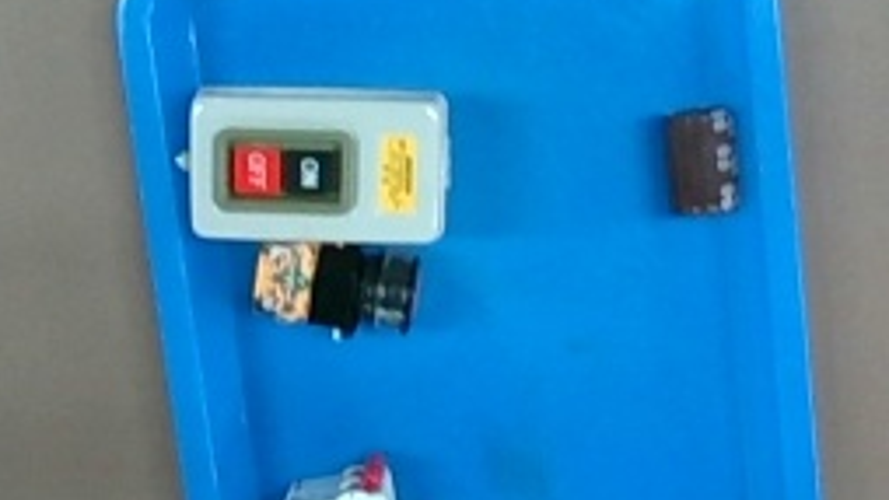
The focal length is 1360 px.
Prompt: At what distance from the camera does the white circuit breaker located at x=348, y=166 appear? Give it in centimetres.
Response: The white circuit breaker located at x=348, y=166 sits about 52.3 centimeters away.

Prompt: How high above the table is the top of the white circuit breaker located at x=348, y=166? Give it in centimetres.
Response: Its top is 5.6 centimeters up.

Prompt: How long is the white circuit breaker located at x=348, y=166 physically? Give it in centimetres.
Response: 10.1 centimeters end to end.

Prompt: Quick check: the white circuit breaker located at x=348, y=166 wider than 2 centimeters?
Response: yes

